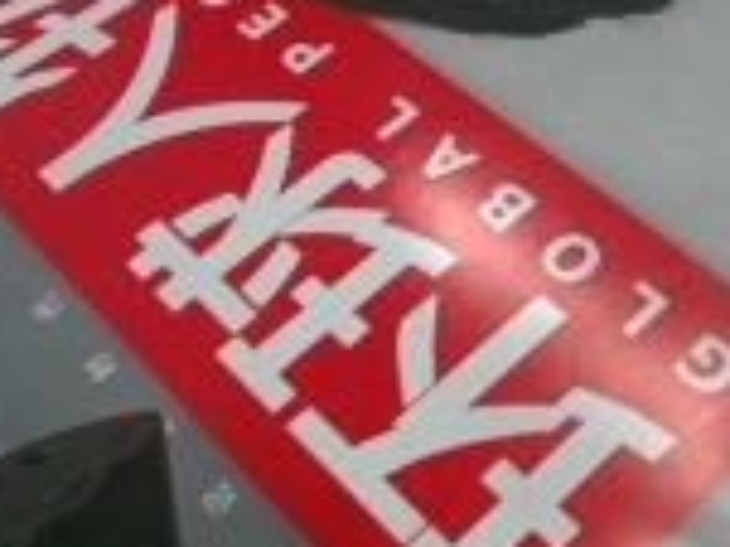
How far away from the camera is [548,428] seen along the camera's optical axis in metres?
0.102

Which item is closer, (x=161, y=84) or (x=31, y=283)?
(x=31, y=283)

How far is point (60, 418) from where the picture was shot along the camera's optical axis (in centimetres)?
10.6

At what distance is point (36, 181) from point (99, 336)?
24 mm

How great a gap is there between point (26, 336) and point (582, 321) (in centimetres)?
5.5

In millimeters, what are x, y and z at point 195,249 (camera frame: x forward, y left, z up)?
(112, 16, 2)

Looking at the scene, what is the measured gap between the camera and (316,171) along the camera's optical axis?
0.128 meters

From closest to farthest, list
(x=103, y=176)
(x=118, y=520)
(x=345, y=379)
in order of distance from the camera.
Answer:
(x=118, y=520) → (x=345, y=379) → (x=103, y=176)

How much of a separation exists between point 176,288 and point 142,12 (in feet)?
0.157

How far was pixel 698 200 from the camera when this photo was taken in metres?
0.113

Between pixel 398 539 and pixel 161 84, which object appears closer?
pixel 398 539

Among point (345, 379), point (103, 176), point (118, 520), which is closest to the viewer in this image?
point (118, 520)

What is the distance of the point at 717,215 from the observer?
0.366 feet

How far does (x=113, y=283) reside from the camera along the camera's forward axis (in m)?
0.113

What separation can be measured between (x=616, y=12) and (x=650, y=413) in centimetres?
5.0

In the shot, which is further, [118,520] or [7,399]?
[7,399]

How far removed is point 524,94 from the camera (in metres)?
0.117

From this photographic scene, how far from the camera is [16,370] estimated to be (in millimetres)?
111

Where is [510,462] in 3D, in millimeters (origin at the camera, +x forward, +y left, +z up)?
(101, -14, -18)

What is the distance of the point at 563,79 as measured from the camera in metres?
0.117

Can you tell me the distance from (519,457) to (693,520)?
0.71 inches

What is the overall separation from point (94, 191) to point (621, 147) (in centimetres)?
5.6

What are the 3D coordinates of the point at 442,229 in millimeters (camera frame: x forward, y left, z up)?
(119, -9, 5)
